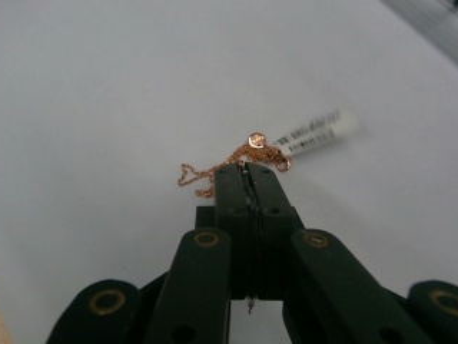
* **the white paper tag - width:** 0.012 m
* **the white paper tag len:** 0.035 m
